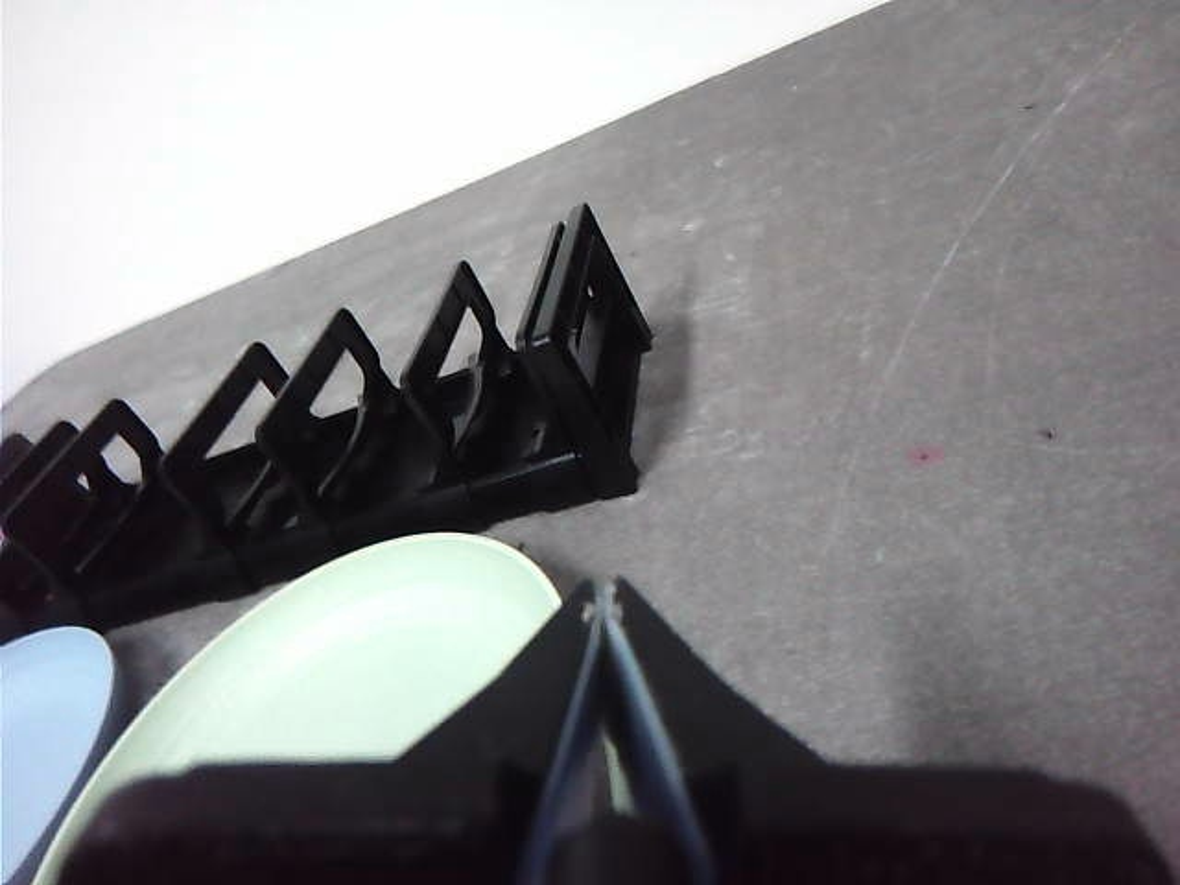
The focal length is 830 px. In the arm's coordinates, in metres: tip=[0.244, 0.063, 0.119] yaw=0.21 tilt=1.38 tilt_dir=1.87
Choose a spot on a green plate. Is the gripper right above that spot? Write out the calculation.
Green plate: pixel (351, 655)
Spot straight below the gripper: below the picture
Error right in the picture ≈ -0.150 m
Error up in the picture ≈ 0.129 m
Picture right, in the arm's axes = (cos(yaw), sin(yaw)) = (cos(0.21), sin(0.21)) = (0.978, 0.208)
Picture up, in the arm's axes = (-sin(yaw), cos(yaw)) = (-0.208, 0.978)
Move = error right × picture right + error up × picture up = -0.150 × (0.978, 0.208) + 0.129 × (-0.208, 0.978) = (-0.174, 0.095) m
Target = tip + move = (0.244, 0.063) + (-0.174, 0.095) = (0.070, 0.158) m
Distance to move = √((-0.174)² + 0.095²) = 0.198 m
Lined up (within 0.02 m)? 0.198 ≥ 0.02, so no
